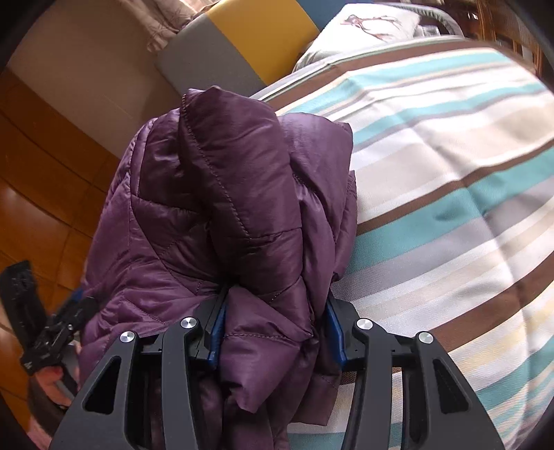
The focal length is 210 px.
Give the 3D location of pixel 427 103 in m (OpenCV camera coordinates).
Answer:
(0.144, -0.123, 0.141)

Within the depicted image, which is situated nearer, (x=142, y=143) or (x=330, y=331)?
(x=330, y=331)

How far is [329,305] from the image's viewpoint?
94 mm

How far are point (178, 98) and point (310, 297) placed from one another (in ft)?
5.039

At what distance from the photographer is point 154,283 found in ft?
0.369

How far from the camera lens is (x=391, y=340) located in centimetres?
6.8

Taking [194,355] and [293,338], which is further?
[293,338]

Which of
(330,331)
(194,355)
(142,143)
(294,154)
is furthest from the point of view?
(142,143)

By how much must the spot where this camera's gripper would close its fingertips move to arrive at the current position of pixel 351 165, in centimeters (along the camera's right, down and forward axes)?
(5.7, -8.8, 2.8)

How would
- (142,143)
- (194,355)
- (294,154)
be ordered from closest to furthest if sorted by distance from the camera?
(194,355), (294,154), (142,143)

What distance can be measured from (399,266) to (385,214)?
36 mm

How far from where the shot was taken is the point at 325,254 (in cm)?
9.9

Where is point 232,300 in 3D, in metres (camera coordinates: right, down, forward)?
(-0.022, 0.033, 0.096)

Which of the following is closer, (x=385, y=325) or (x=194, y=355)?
(x=194, y=355)

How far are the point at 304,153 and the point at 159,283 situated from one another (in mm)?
113

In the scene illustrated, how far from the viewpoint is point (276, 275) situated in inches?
3.63

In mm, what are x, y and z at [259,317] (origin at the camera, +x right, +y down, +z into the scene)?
(-8, 38, 86)

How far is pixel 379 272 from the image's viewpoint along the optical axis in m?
0.112

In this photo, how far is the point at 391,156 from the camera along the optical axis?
0.140 m

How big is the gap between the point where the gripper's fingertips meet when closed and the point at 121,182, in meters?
0.146

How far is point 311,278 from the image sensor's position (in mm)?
96

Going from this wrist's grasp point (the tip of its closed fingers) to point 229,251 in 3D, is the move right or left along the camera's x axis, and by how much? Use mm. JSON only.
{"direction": "left", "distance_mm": 24}

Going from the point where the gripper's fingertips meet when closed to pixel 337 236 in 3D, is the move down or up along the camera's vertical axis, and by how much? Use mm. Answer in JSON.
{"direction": "up", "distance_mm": 33}

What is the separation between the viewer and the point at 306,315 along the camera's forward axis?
3.60 inches

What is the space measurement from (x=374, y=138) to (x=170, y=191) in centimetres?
16.1

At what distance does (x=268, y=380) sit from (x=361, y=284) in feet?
0.243

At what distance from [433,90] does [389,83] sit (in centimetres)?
5.4
